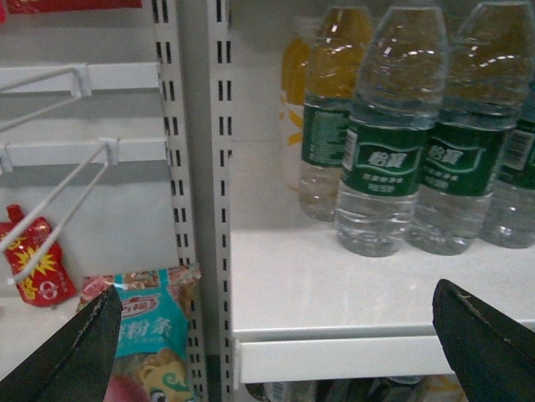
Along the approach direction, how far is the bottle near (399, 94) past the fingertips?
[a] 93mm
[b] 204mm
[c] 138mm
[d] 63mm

[b]

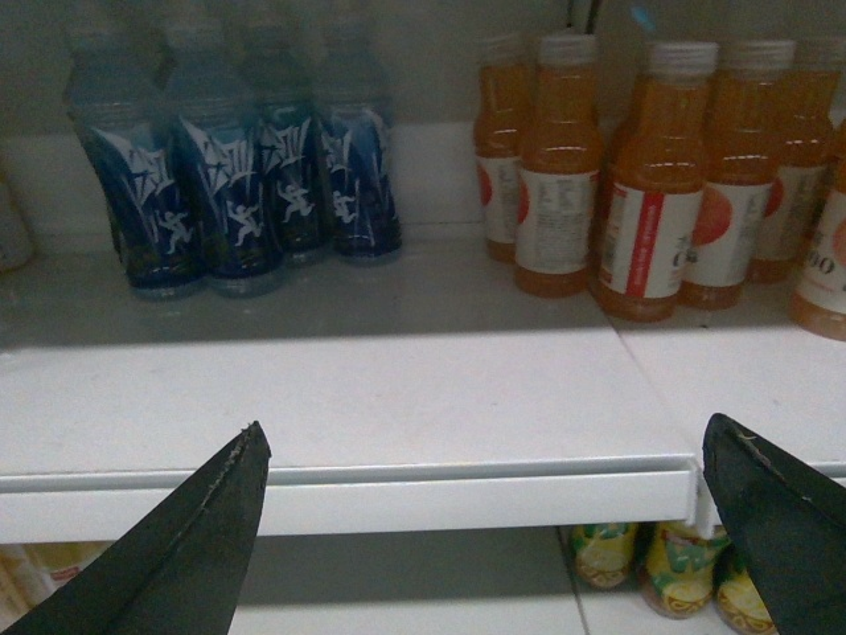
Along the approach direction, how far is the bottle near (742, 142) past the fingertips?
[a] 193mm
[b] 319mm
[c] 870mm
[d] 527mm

[b]

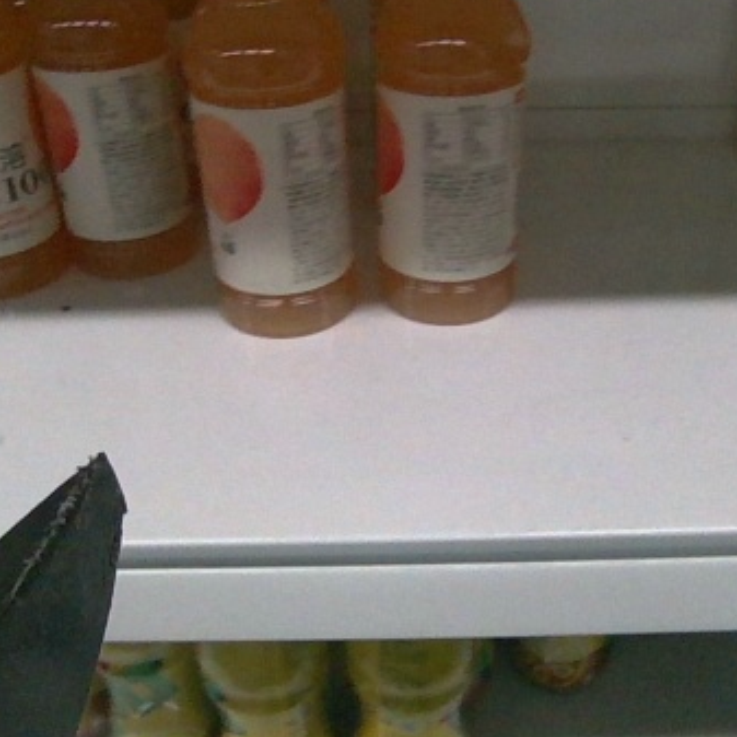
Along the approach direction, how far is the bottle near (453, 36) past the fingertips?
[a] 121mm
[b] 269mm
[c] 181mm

[b]

